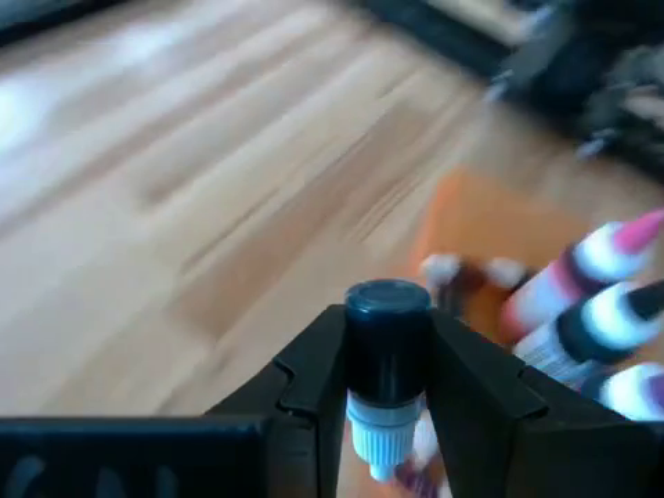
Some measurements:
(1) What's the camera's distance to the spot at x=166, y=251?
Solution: 276 millimetres.
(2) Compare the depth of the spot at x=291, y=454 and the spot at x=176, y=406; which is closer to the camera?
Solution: The spot at x=291, y=454.
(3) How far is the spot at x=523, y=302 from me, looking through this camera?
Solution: 274 millimetres.
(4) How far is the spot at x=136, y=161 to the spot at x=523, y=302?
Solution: 272 millimetres.
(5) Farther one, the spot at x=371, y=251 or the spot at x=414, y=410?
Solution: The spot at x=371, y=251.
